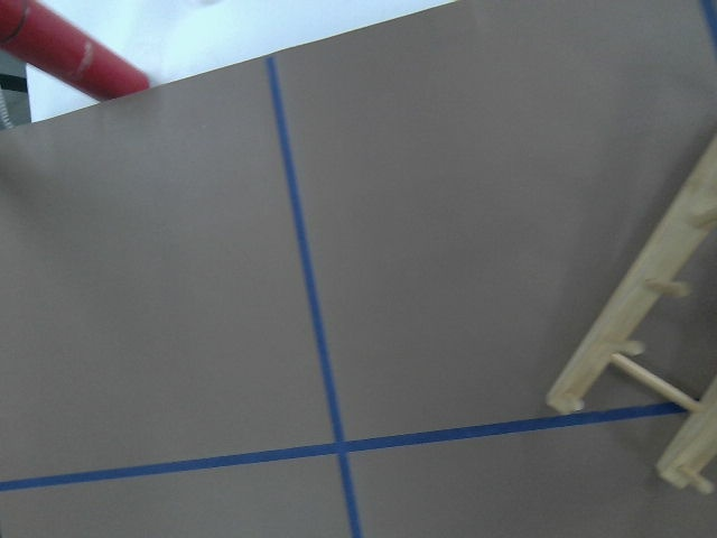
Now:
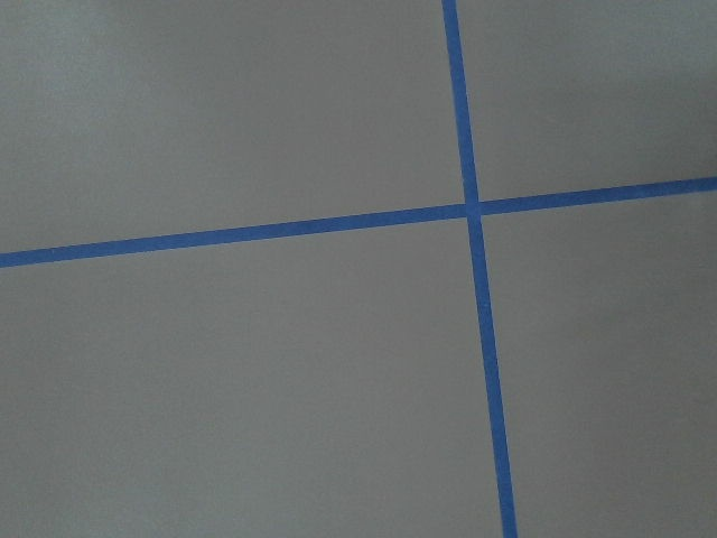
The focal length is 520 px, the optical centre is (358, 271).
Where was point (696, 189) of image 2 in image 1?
[514, 430]
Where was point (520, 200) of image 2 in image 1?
[375, 439]
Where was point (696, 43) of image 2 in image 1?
[507, 309]
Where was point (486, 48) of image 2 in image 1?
[344, 323]
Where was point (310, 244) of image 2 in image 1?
[228, 473]
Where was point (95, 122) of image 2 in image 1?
[90, 386]
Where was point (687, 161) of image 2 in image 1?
[505, 407]
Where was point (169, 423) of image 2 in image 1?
out of view
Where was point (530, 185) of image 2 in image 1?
[382, 428]
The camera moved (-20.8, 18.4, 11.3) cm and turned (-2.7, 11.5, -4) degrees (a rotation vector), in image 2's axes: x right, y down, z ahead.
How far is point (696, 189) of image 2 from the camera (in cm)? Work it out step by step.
Same point in image 1: (514, 430)
Lens distortion: small
With the camera's turn undone = (514, 430) rotated by (2.7, -11.5, 4) degrees = (394, 405)
Parallax in x = 394 − 696 = -302 px
Pixels from centre = 394 − 358 = 36 px
Depth = (focal length × move right − pixels from centre × move ahead) / parallax = (520 × (-20.8) − 36 × 11.3) / (-302) = (-10816 − 406.8) / (-302) = -11222.8 / (-302) = 37.2 cm
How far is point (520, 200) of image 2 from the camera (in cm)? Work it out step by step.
Same point in image 1: (375, 439)
Lens distortion: small
With the camera's turn undone = (375, 439) rotated by (2.7, -11.5, 4) degrees = (259, 412)
Parallax in x = 259 − 520 = -261 px
Pixels from centre = 259 − 358 = -99 px
Depth = (focal length × move right − pixels from centre × move ahead) / parallax = (520 × (-20.8) − (-99) × 11.3) / (-261) = (-10816 − (-1118.7)) / (-261) = -9697.3 / (-261) = 37.2 cm
